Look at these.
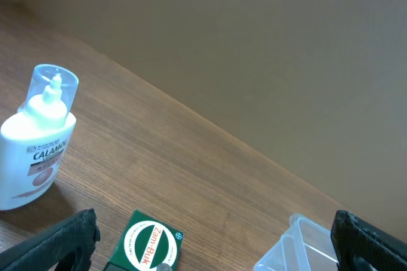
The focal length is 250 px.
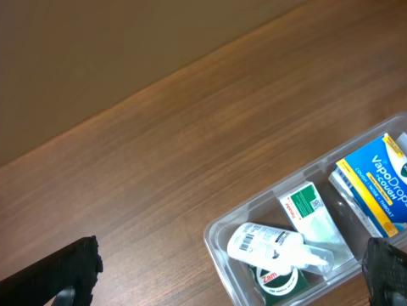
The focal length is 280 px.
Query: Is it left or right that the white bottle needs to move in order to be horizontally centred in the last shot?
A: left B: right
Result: A
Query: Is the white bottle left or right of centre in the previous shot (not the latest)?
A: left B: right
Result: A
